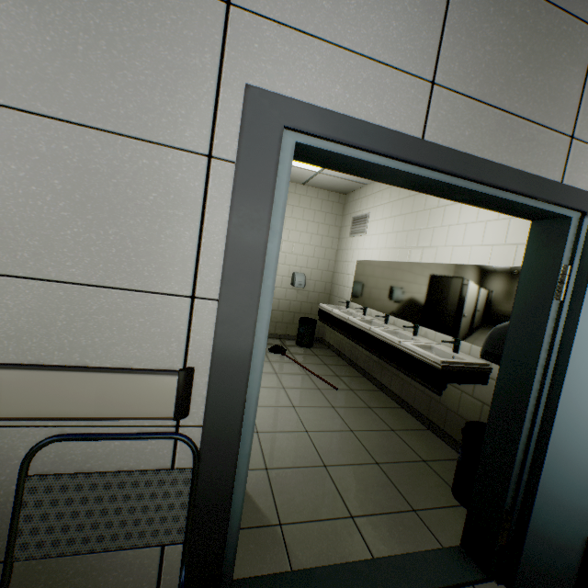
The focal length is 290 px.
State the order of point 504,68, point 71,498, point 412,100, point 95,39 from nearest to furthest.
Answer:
point 95,39 < point 71,498 < point 412,100 < point 504,68

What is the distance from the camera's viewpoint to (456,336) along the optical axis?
317cm

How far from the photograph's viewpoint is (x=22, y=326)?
3.05 feet

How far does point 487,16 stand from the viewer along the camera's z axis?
3.98 feet

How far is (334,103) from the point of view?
1.09 meters

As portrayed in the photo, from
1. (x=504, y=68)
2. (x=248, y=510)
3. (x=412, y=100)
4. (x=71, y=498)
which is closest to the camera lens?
(x=71, y=498)

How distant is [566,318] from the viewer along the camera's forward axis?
59.3 inches

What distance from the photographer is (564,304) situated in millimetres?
1501

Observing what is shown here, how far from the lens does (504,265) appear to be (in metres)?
2.74

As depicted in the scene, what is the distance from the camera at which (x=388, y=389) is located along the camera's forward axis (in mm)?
4152

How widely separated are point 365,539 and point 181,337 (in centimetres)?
179

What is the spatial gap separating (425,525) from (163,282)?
234 cm

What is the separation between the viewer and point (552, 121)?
1.37 meters

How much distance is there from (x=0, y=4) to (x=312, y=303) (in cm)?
593

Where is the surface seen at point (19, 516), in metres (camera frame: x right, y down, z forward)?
(-0.85, 0.69, 0.92)

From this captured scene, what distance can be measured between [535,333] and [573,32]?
1.43 m

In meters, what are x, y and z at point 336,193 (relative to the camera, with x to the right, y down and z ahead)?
(0.92, -2.17, 6.34)

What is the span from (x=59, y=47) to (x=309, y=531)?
2.53 m

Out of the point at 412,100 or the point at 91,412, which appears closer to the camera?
the point at 91,412

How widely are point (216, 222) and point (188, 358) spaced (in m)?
0.50

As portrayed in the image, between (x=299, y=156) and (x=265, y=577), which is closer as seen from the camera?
(x=299, y=156)

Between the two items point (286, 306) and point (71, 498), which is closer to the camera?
point (71, 498)

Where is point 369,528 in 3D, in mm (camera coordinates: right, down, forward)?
(494, 1531, 1917)
